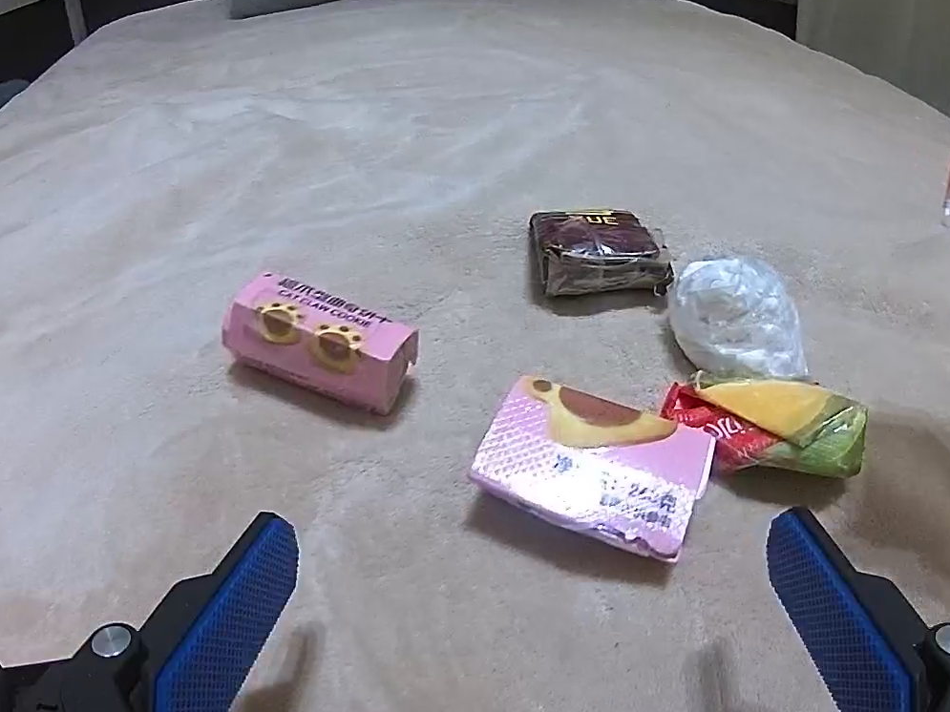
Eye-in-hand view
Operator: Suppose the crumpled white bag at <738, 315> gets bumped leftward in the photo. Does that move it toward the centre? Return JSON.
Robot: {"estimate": "yes"}
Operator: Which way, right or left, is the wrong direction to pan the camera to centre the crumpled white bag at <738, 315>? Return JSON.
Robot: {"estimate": "left"}
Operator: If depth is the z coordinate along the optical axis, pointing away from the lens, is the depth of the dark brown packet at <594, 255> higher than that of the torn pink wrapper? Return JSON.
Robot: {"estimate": "yes"}
